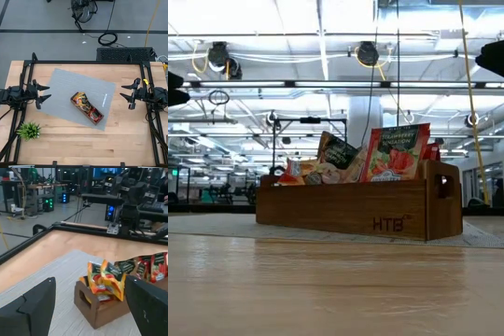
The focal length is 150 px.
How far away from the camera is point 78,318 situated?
298 millimetres

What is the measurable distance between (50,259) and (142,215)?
864 mm

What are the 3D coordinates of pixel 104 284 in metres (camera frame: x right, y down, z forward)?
(0.040, 0.064, 0.299)

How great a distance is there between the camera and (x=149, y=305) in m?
0.076

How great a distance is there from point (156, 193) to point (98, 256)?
272 millimetres

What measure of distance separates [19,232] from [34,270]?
3.078 meters

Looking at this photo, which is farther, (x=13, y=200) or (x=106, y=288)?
(x=13, y=200)

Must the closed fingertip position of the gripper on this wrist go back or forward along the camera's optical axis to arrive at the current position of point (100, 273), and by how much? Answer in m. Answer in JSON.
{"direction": "forward", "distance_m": 0.204}

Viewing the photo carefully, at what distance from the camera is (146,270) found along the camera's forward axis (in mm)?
347

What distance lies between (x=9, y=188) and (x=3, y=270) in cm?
481.7

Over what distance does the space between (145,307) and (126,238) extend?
68.3 cm

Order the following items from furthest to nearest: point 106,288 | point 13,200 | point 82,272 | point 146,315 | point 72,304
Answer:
1. point 13,200
2. point 82,272
3. point 72,304
4. point 106,288
5. point 146,315

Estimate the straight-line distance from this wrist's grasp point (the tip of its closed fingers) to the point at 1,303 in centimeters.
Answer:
29.2

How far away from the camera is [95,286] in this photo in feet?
0.991

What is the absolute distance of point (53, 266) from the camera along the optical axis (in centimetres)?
47.3

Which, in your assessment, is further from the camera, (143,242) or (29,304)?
(143,242)

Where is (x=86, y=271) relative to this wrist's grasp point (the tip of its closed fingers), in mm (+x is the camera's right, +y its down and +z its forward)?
(4, 39, 352)

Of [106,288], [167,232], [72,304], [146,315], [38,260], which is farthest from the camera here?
[167,232]

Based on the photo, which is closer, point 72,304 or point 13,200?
point 72,304

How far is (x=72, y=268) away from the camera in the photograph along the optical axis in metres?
0.470

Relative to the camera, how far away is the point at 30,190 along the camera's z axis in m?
4.505

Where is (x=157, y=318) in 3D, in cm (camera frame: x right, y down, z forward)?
(3.4, 3.1, 7.1)

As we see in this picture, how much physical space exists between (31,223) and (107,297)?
3873 millimetres

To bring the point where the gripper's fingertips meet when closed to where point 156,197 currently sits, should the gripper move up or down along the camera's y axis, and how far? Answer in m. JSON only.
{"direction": "up", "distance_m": 0.191}

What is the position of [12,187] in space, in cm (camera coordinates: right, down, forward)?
(-207.1, -186.5, 426.2)

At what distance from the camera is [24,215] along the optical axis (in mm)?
4283

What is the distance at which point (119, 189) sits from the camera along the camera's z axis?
0.510 meters
